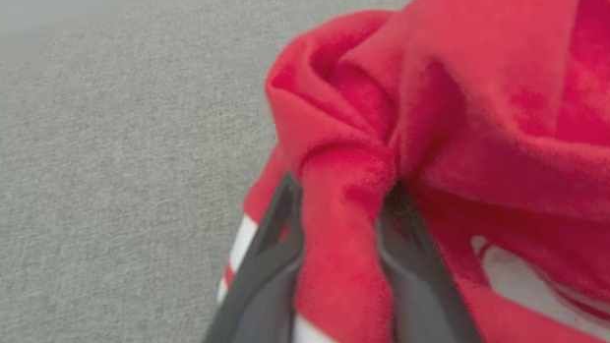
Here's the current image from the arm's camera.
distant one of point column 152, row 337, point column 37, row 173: Point column 37, row 173.
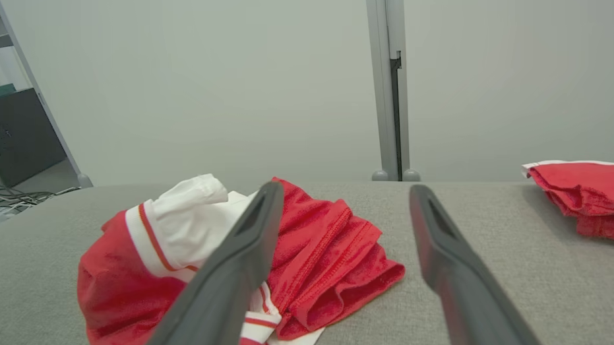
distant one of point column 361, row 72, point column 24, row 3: Point column 24, row 3.
